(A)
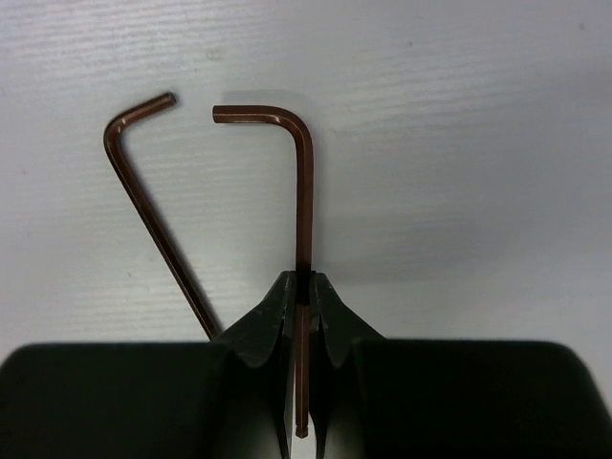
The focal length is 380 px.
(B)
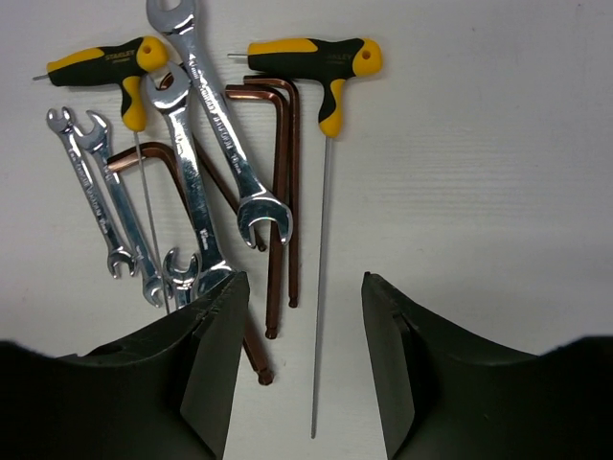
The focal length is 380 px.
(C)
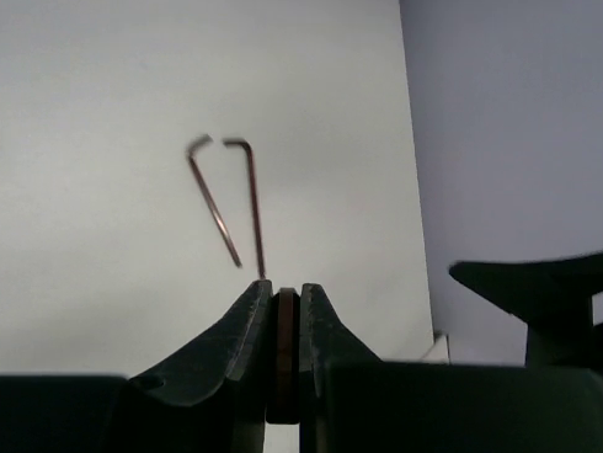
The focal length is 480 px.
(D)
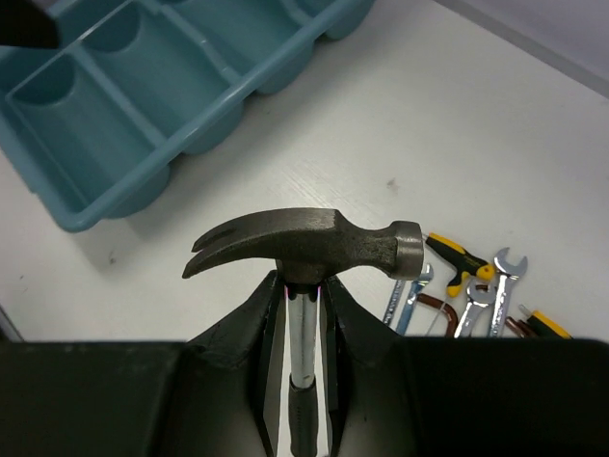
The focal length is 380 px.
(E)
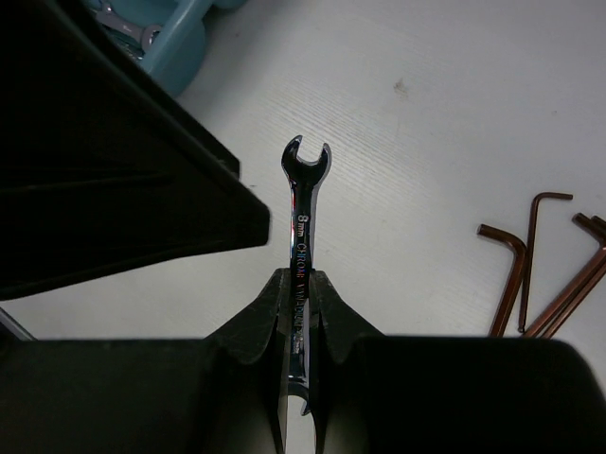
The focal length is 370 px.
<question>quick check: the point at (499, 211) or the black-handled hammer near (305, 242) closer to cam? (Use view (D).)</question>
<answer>The black-handled hammer near (305, 242)</answer>
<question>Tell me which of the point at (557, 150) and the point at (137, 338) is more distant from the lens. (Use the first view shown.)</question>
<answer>The point at (137, 338)</answer>
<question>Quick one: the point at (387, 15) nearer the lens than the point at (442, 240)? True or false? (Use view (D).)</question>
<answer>False</answer>
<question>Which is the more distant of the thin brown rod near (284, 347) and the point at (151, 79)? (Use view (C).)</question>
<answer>The point at (151, 79)</answer>
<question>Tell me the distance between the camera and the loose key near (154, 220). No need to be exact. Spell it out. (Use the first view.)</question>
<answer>One hundred forty-five millimetres</answer>
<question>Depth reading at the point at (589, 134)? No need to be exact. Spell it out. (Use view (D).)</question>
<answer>Four hundred forty-four millimetres</answer>
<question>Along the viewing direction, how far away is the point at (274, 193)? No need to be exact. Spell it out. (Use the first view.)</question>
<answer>One hundred forty-four millimetres</answer>
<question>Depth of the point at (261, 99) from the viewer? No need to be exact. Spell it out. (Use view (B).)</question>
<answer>Two hundred twenty-nine millimetres</answer>
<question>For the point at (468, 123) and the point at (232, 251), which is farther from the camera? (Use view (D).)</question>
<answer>The point at (468, 123)</answer>
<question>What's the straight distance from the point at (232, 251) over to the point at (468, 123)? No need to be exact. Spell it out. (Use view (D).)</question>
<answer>Four hundred thirty-two millimetres</answer>
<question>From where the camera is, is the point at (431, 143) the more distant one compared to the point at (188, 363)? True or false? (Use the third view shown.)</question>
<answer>True</answer>
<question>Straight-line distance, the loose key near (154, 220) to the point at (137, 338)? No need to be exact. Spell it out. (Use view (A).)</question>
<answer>Fifty-seven millimetres</answer>
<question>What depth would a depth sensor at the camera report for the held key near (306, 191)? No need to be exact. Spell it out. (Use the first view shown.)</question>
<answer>One hundred forty-two millimetres</answer>
